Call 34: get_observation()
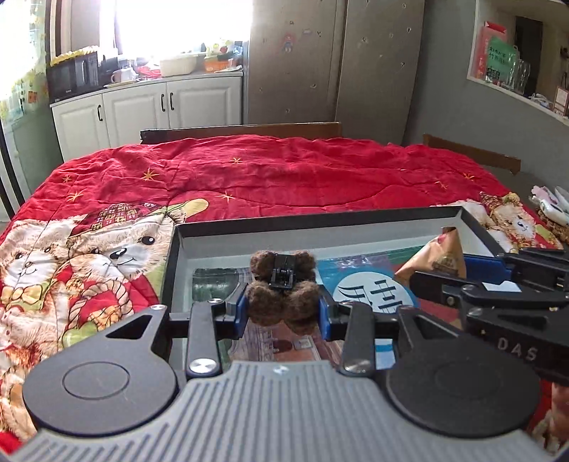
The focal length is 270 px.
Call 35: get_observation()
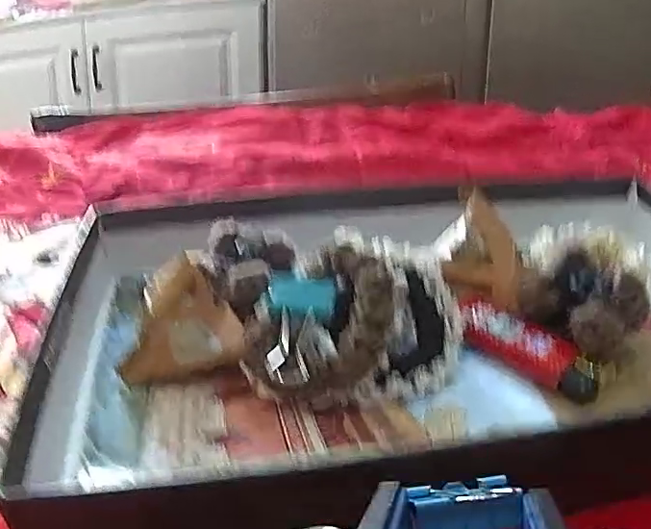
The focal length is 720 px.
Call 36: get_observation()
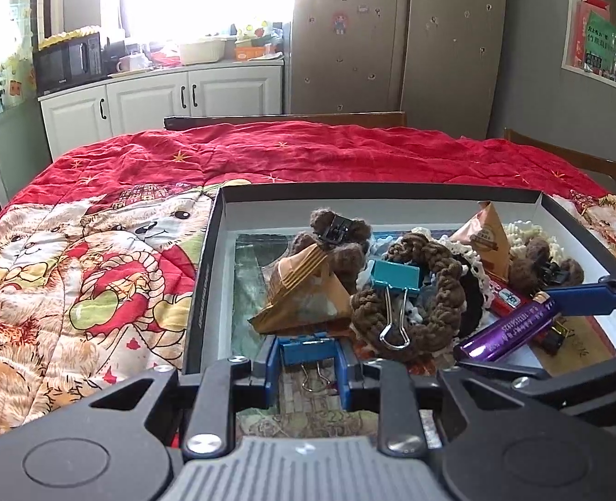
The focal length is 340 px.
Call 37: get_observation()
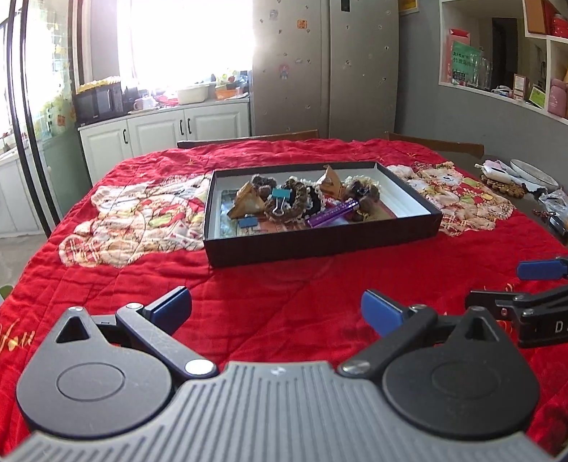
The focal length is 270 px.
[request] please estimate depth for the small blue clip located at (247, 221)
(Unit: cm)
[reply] 37.1
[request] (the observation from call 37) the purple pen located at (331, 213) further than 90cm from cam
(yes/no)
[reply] no
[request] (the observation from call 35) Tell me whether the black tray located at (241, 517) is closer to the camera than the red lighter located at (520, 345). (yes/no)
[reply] yes
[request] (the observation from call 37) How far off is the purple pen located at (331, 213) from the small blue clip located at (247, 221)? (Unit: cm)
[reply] 11.5
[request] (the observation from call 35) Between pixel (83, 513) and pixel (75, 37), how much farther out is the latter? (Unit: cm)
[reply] 148.6
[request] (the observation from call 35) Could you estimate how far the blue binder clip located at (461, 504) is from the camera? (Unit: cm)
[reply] 13.0
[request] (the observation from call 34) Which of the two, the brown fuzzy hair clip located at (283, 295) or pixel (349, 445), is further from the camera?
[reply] brown fuzzy hair clip located at (283, 295)
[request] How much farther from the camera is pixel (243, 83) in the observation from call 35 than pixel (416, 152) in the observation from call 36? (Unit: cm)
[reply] 130.3
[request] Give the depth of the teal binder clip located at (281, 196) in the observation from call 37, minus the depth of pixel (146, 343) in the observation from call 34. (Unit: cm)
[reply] 31.2
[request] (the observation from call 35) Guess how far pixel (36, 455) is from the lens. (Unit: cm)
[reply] 22.6
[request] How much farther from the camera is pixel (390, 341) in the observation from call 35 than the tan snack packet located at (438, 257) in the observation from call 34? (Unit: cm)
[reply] 11.5
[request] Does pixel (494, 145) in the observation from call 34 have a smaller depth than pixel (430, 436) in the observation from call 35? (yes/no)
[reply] no
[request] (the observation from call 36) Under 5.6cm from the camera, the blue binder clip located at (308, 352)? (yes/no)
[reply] no
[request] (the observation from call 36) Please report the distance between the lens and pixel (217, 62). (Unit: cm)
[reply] 150.2
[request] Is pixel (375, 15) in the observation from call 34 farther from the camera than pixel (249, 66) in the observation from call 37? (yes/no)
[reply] no
